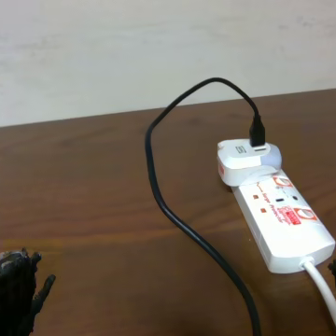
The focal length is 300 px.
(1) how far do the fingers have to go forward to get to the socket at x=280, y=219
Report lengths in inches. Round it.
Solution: Still 7 inches.
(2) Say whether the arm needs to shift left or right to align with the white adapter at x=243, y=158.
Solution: The white adapter at x=243, y=158? right.
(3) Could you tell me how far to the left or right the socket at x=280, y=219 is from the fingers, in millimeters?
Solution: About 95 millimeters right, I think.
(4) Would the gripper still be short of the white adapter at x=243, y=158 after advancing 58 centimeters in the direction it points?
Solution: no
